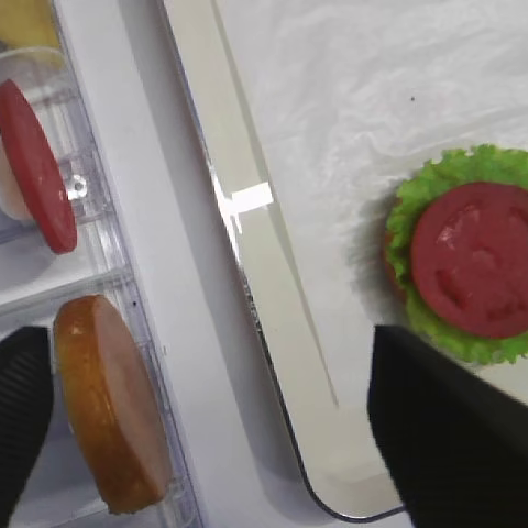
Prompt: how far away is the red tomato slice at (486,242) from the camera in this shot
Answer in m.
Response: It's roughly 0.282 m from the lens.

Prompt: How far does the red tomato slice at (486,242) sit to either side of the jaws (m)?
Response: Estimate: 0.144 m right.

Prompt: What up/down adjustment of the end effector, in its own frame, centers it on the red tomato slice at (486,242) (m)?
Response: Move the gripper 0.035 m down.

